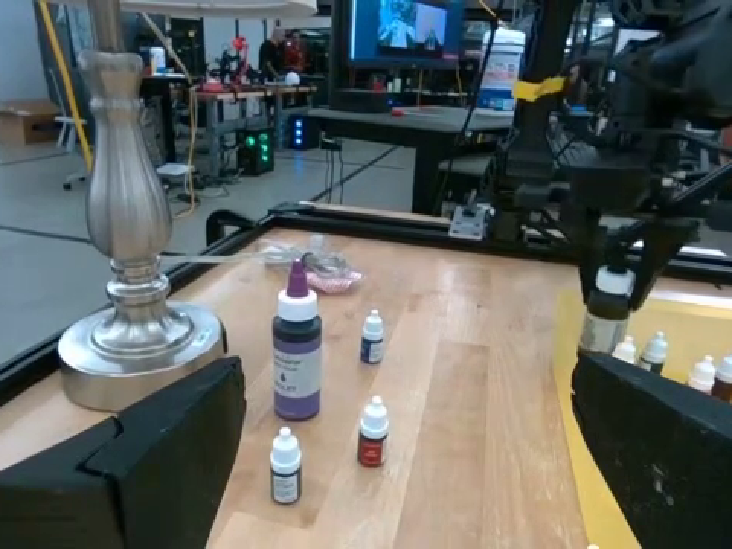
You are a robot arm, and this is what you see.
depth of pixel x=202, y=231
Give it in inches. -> 122.3 inches
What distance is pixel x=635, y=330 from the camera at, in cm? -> 44.3 centimeters
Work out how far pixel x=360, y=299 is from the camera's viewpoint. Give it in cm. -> 56.1 centimeters
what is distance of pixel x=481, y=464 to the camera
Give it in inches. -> 13.0 inches
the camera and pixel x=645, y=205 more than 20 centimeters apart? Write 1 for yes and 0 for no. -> 1
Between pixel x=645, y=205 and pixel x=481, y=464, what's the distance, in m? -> 0.229 meters
